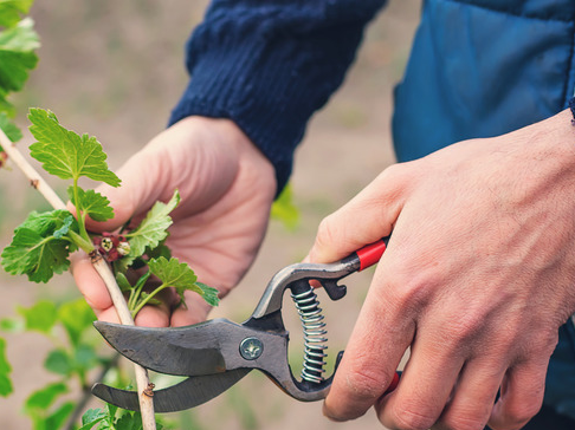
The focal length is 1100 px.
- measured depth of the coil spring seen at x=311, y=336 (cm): 46.0
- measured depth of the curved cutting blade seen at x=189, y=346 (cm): 44.7
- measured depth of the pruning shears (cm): 45.9
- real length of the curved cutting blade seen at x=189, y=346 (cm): 7.8
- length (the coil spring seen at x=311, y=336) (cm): 3.9
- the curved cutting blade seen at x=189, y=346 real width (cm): 2.0
